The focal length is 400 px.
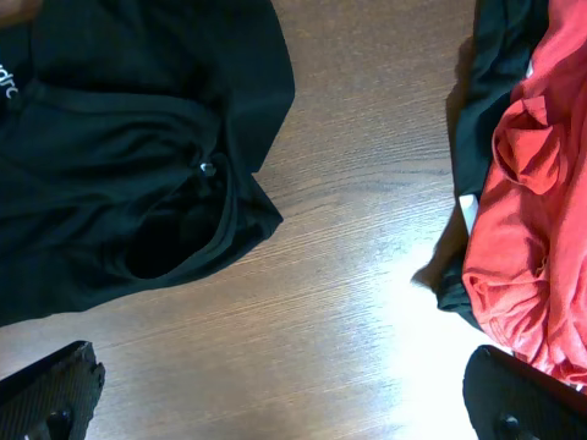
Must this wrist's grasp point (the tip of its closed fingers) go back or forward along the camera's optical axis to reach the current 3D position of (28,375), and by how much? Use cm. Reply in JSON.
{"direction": "back", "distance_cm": 2.4}

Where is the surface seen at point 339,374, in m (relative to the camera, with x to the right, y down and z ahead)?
(0.044, 0.149, 0.384)

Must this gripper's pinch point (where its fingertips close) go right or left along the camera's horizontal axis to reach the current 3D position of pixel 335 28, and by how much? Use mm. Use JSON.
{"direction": "right", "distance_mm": 35}

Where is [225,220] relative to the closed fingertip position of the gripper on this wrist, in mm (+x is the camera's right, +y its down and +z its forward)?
(-47, -34, 197)

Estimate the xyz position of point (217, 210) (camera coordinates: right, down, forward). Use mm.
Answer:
(-57, -7, 296)

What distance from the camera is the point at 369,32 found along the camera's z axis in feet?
1.00

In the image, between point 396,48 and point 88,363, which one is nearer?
point 88,363

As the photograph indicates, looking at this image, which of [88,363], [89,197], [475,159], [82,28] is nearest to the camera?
[88,363]

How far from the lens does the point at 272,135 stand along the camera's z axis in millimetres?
310

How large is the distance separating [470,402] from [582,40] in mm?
317

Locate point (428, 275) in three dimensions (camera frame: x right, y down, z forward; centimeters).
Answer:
(12.3, 5.1, 36.6)

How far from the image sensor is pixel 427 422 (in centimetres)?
41.2

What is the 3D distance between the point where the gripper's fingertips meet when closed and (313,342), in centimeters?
28.9

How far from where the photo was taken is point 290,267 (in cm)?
34.9

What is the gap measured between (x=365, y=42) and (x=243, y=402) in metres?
0.34

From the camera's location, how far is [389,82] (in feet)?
1.03

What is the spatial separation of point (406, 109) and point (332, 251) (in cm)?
13.3

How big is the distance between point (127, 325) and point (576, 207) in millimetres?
380

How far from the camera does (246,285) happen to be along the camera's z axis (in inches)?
13.75

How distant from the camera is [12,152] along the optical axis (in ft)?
0.88

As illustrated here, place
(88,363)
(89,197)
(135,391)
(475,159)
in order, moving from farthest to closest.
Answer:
(135,391)
(475,159)
(89,197)
(88,363)

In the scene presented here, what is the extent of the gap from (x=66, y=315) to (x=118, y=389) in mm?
86

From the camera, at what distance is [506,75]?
307 mm

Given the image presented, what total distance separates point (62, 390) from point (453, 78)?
33.2 centimetres

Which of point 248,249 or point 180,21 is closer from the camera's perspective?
point 180,21

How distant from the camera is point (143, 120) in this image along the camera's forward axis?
0.27 metres

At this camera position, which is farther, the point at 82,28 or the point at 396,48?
the point at 396,48
